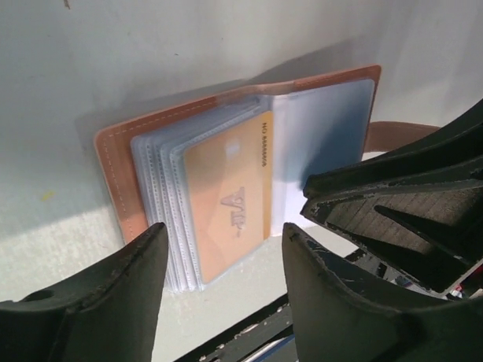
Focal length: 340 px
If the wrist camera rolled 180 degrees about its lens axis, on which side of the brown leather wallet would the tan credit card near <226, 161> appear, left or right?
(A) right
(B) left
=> A
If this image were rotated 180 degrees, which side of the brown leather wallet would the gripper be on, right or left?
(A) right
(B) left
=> A
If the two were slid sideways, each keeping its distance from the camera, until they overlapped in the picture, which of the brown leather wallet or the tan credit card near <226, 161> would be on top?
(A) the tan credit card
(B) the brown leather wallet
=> A
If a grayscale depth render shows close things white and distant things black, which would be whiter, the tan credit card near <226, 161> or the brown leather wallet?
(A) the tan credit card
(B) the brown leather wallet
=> A
